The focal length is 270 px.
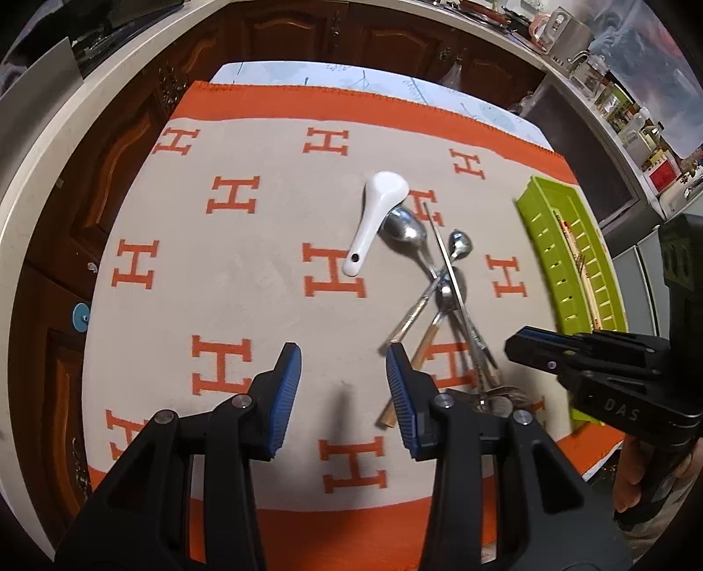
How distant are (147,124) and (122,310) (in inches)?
14.02

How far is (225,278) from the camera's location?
195mm

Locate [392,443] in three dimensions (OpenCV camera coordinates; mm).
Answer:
(35, 122, 167)

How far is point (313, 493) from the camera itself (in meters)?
0.143

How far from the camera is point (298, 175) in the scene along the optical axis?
243 mm

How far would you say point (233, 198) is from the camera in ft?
0.730

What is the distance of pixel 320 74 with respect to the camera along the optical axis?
13.45 inches

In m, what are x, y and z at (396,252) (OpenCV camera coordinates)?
(0.044, -0.019, 0.227)

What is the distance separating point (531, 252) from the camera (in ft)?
0.850

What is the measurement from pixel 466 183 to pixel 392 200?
12.0cm

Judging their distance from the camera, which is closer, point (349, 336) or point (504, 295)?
point (349, 336)

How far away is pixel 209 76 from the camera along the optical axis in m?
0.507

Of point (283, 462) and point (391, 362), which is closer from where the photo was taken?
point (391, 362)

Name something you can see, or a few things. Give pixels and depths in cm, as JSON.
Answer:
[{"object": "spoon handles", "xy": [413, 316], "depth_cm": 20.7}, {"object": "white ceramic spoon", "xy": [377, 215], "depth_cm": 22.2}, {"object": "green tray", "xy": [571, 272], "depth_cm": 21.1}]

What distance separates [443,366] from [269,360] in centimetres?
13.2

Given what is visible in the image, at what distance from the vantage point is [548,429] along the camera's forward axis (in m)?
0.182

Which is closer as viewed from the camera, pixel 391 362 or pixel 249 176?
pixel 391 362

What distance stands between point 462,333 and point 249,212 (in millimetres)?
208
